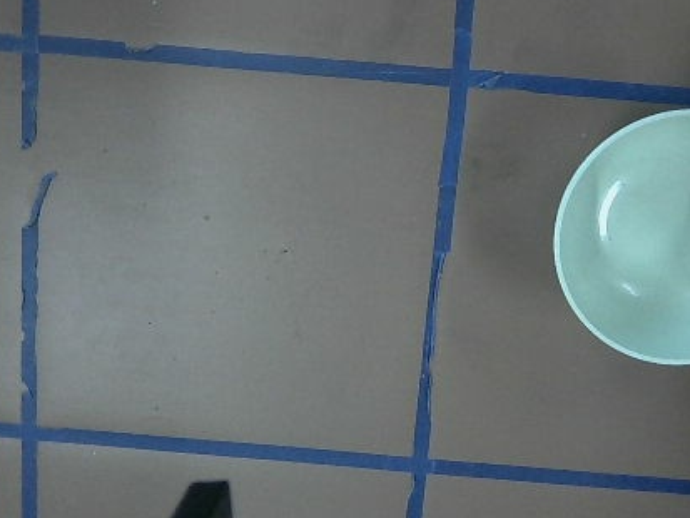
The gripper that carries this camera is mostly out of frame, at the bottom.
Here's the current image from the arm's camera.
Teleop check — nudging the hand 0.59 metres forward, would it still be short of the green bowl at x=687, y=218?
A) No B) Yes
A
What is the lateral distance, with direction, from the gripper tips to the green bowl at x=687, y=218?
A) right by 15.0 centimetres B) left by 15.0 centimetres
A
